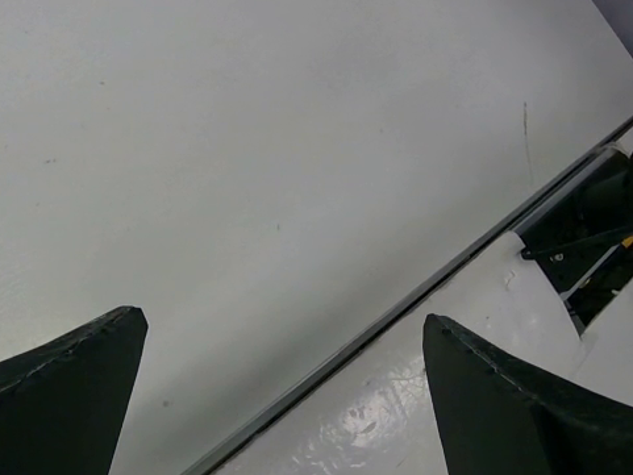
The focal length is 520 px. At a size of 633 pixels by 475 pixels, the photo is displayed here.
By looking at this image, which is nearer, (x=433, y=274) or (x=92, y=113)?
(x=92, y=113)

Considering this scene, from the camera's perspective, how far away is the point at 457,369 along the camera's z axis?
115 mm

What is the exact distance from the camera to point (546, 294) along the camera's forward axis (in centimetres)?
50.1

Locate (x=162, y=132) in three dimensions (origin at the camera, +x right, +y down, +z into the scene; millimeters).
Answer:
(-122, -83, 411)

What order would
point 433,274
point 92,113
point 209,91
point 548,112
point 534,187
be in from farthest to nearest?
point 548,112 > point 534,187 > point 433,274 > point 209,91 > point 92,113

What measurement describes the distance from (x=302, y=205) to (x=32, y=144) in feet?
0.687

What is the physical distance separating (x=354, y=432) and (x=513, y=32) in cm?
47.9

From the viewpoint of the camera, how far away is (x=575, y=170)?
0.575 metres

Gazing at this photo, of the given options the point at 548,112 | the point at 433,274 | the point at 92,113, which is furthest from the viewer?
the point at 548,112

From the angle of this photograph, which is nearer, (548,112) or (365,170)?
(365,170)

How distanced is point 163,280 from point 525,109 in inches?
16.84

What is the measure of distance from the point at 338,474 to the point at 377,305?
137 millimetres

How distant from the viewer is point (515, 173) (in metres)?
0.541

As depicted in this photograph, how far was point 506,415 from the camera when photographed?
88mm

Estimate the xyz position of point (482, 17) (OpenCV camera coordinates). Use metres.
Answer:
(0.184, -0.244, 0.590)

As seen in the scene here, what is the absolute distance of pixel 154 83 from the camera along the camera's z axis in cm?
42.0

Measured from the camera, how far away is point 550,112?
1.927 feet

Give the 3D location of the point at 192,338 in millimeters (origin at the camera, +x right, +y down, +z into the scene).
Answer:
(-91, 74, 372)

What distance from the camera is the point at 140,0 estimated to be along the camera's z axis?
0.438 metres

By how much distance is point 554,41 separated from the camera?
62.6cm

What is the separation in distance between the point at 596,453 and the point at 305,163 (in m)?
0.402

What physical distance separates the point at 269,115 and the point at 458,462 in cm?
38.0
